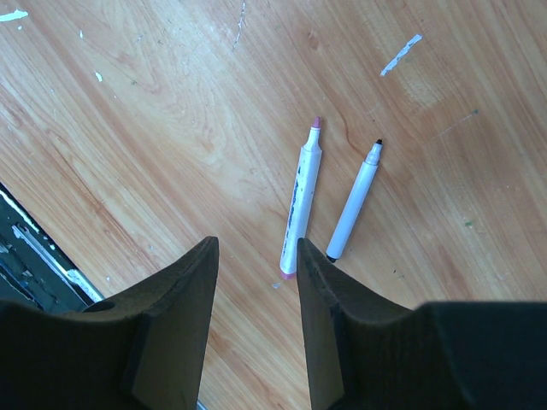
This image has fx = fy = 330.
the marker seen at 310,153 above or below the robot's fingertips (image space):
above
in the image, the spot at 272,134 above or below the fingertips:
above
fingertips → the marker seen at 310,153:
7 centimeters
